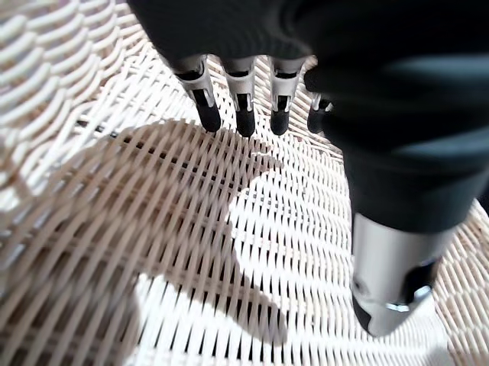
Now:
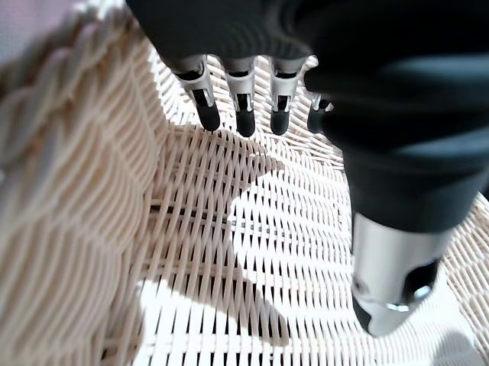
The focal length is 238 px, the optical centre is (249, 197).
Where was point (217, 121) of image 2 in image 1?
on the gripper
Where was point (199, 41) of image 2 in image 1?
on the gripper
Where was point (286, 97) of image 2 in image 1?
on the gripper
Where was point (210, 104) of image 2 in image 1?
on the gripper
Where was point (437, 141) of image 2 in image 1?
on the gripper
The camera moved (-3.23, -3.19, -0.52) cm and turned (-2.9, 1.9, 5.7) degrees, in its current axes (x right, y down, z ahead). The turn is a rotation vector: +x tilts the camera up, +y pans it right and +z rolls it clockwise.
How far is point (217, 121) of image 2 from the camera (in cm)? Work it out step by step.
Match in image 1: it moves with the camera, so can't triangulate
Depth ≈ 14.4 cm
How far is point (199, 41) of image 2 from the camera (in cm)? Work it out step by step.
Match in image 1: it moves with the camera, so can't triangulate
Depth ≈ 7.1 cm
